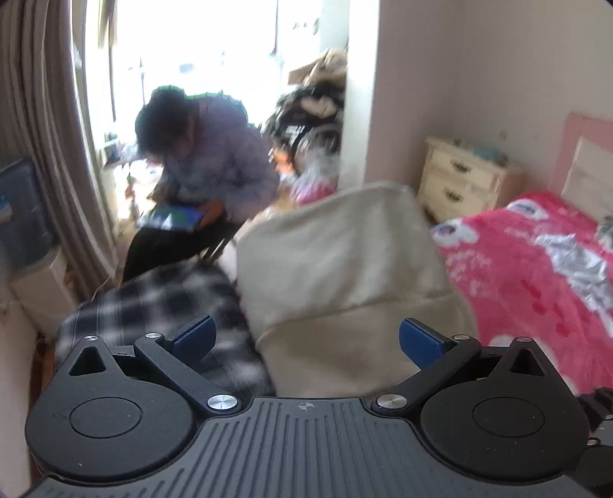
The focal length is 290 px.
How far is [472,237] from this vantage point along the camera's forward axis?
0.698 metres

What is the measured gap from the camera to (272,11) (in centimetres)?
218.3

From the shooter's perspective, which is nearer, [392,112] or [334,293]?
[334,293]

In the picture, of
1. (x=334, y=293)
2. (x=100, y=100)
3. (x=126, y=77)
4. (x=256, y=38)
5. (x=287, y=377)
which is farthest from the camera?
(x=256, y=38)

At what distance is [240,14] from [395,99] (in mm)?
2033

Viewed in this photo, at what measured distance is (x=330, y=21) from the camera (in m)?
1.737

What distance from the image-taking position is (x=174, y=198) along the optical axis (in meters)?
0.971

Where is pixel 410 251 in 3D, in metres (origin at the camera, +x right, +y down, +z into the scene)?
(0.117, -0.001, 0.318)

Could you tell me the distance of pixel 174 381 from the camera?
64mm

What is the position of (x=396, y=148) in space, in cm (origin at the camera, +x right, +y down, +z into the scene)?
(53.3, -62.7, 160.5)

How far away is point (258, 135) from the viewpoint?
2.933 ft

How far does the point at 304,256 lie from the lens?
31.4 cm

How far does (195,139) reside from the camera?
80.9 cm

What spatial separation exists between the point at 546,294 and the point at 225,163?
1020 millimetres

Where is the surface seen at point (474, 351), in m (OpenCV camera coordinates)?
(0.055, 0.033, 0.079)

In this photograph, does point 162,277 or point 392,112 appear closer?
point 162,277

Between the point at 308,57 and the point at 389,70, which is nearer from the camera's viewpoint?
the point at 389,70

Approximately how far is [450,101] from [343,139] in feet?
2.652

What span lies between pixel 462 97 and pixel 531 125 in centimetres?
53.3

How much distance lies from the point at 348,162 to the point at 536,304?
1453 mm

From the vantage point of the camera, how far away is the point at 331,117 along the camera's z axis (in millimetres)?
1735

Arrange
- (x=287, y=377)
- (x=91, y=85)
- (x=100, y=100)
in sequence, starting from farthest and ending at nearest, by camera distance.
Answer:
(x=100, y=100) > (x=91, y=85) > (x=287, y=377)

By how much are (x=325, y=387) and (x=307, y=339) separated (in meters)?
0.045
